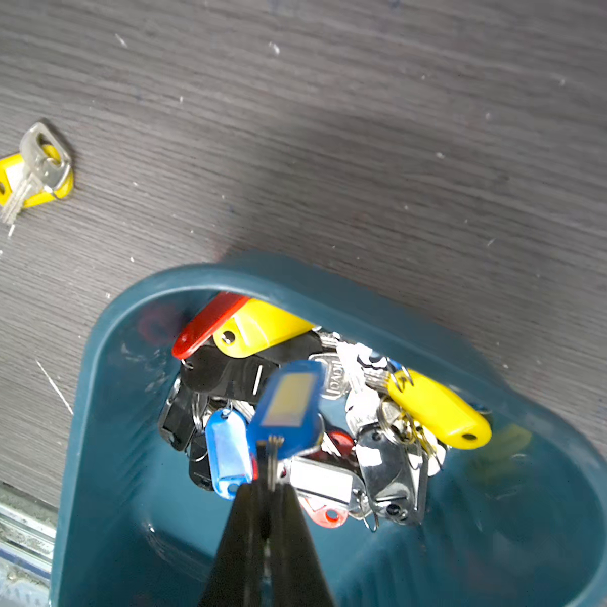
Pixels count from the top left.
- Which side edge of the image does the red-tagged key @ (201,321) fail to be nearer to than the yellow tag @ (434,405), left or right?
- Right
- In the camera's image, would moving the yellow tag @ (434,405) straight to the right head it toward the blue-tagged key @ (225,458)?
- No
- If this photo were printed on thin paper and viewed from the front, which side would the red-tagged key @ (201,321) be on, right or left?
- Left
